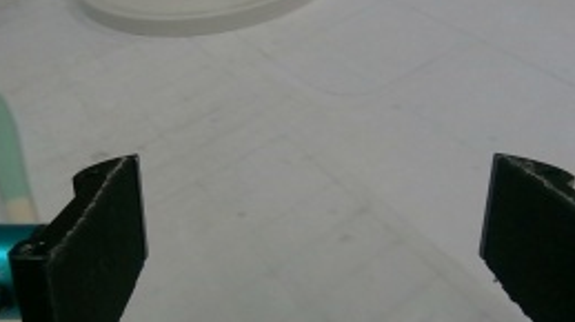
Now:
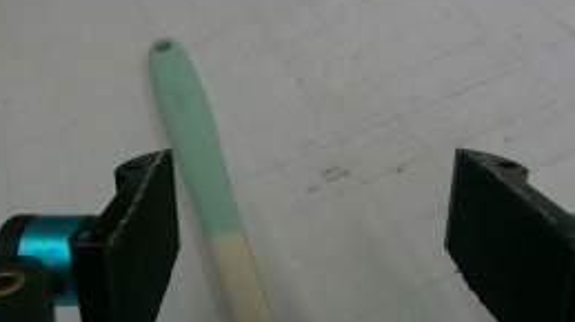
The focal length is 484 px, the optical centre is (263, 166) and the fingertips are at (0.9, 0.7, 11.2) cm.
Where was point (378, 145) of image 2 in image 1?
[131, 136]
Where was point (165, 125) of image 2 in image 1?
out of view
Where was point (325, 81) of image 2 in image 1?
[102, 102]
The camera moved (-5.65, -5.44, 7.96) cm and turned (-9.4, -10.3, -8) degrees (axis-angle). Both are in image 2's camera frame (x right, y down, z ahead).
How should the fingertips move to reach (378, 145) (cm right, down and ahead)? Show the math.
Same point in image 1: (131, 136)
Lens distortion: small
With the camera's turn undone = (131, 136) rotated by (9.4, 10.3, 8) degrees = (230, 45)
Parallax in x = 230 - 378 = -148 px
Pixels from centre = 230 - 263 = -33 px
Depth = (focal length × move right - pixels from centre × move ahead) / parallax = (484 × (-5.65) - (-33) × 7.96) / (-148) = (-2734.6 - (-262.68)) / (-148) = -2471.92 / (-148) = 16.7 cm
Right of the camera = (x - centre x) × depth / focal length = (378 - 263) × 16.7 / 484 = 4.0 cm
Down from the camera = (y - centre y) × depth / focal length = (145 - 166) × 16.7 / 484 = -0.7 cm
Offset = (right, down, depth) - fingertips = (4.0, -0.7, 16.7) - (0.9, 0.7, 11.2) = (3.1, -1.4, 5.5) cm
If I closed now, would that point be between the fingertips? no
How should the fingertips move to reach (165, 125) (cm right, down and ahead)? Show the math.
Same point in image 1: out of view, so can't triangulate
Depth by eye ≈ 18.5 cm
Right of the camera = (x - centre x) × depth / focal length = (165 - 263) × 18.5 / 484 = -3.7 cm
Down from the camera = (y - centre y) × depth / focal length = (125 - 166) × 18.5 / 484 = -1.6 cm
Offset = (right, down, depth) - fingertips = (-3.7, -1.6, 18.5) - (0.9, 0.7, 11.2) = (-4.6, -2.3, 7.3) cm
If I closed now, would that point be between the fingertips? no
